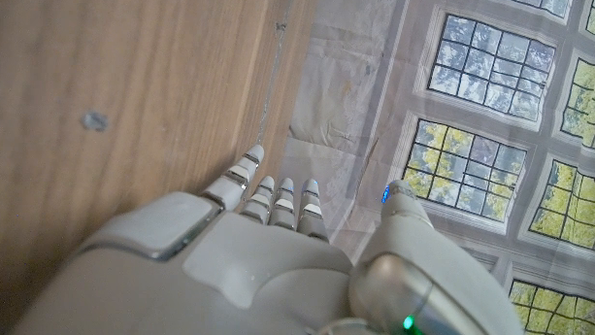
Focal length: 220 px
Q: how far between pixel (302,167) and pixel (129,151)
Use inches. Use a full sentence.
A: The estimated distance from pixel (129,151) to pixel (302,167) is 17.5 inches.
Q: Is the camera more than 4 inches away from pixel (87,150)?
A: No
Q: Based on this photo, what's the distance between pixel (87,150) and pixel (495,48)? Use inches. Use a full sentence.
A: The segment joining pixel (87,150) and pixel (495,48) has a length of 28.6 inches.
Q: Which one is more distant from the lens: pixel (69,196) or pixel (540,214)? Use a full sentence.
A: Comparing pixel (540,214) and pixel (69,196), the more distant object is pixel (540,214).
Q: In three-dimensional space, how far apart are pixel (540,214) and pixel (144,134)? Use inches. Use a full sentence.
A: As the crow flies, pixel (540,214) to pixel (144,134) is 30.6 inches.
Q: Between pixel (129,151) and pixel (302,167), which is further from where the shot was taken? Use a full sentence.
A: Looking at pixel (302,167) and pixel (129,151), the one further back is pixel (302,167).
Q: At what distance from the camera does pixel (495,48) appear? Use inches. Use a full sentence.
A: The camera sees pixel (495,48) at a depth of 20.0 inches.
